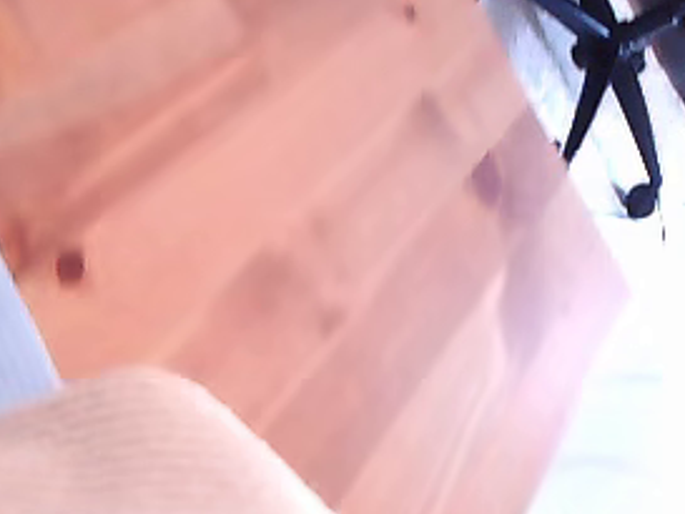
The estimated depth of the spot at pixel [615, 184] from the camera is 246 cm.
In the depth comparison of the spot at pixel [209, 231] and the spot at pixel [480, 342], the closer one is the spot at pixel [209, 231].
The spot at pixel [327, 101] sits 50 cm from the camera.
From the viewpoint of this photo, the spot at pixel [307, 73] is 50 cm away.
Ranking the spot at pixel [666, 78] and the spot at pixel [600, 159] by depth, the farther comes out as the spot at pixel [666, 78].
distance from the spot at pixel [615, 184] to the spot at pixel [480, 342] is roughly 200 cm
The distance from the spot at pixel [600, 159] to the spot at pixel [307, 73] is 203 cm.
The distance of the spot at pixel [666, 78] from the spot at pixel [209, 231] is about 264 cm.
